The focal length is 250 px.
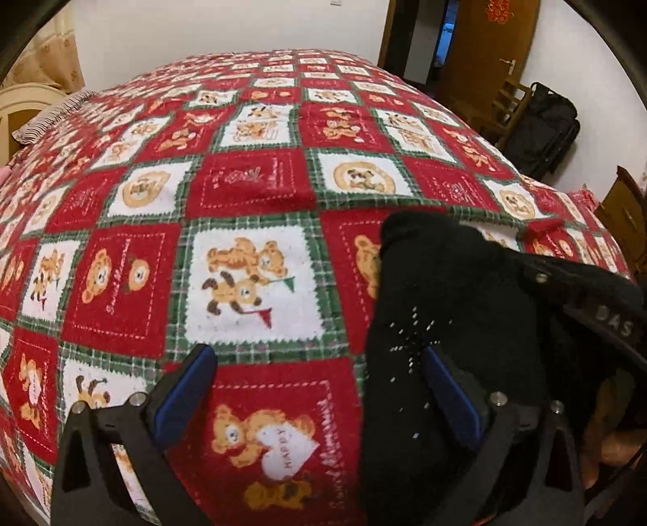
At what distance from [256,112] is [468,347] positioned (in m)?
0.324

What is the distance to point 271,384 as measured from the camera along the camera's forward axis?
102 millimetres

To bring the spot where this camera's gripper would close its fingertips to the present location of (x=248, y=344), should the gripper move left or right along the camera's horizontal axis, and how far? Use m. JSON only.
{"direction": "left", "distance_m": 0.032}

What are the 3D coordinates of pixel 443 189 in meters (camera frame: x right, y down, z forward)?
(0.111, -0.076, 0.189)

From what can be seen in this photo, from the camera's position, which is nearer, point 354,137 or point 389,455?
point 389,455

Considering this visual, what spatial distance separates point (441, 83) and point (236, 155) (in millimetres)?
2708

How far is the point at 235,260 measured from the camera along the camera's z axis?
134mm

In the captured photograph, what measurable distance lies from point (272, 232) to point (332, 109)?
0.228 m

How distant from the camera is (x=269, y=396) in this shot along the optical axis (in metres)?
0.099

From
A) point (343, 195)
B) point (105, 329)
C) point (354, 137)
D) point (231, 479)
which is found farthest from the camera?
point (354, 137)

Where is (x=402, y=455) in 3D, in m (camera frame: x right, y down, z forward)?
(0.036, 0.076, 0.081)

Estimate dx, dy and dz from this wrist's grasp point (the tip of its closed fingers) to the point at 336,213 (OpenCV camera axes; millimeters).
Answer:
(13, -75, 27)

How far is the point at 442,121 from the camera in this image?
1.028 feet

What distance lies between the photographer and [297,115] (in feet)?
0.823

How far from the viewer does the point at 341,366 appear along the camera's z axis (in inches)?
4.29

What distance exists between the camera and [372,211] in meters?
0.160

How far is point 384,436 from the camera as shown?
0.291 ft

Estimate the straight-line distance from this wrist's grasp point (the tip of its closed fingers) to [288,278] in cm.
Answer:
3.7

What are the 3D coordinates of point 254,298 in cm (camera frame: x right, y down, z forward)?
(-3.2, 1.1, 12.4)

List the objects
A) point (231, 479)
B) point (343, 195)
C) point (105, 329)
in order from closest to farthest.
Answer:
point (231, 479)
point (105, 329)
point (343, 195)

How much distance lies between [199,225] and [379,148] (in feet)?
0.591

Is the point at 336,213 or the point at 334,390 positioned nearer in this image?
the point at 334,390

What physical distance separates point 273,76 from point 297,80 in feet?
0.211

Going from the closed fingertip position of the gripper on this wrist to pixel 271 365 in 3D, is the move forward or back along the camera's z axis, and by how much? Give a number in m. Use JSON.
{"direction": "back", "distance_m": 0.024}

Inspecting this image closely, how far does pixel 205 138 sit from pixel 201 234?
0.481ft

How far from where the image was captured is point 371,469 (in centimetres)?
8.0

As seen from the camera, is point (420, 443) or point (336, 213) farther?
point (336, 213)
